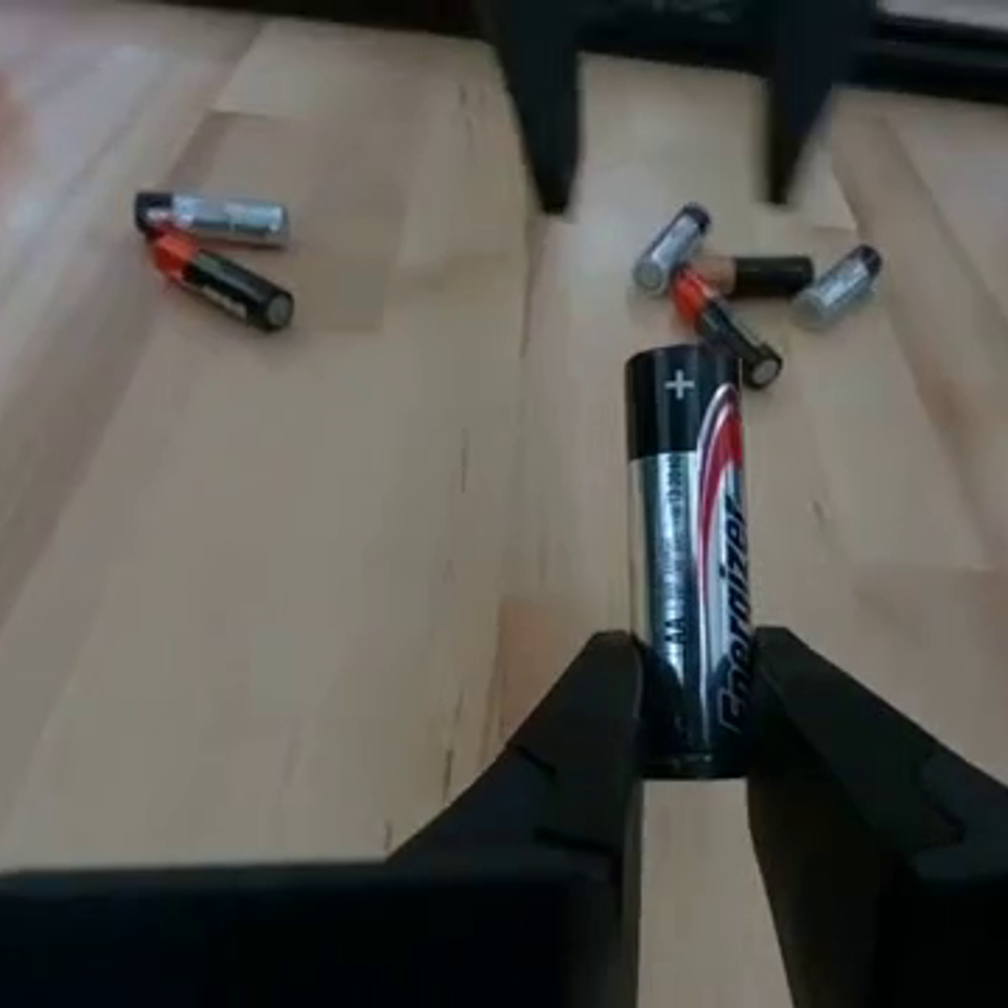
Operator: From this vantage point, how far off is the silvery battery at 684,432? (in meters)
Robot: 0.109 m
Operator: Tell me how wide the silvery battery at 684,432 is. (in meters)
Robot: 0.013 m
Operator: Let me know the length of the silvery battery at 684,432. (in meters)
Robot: 0.051 m
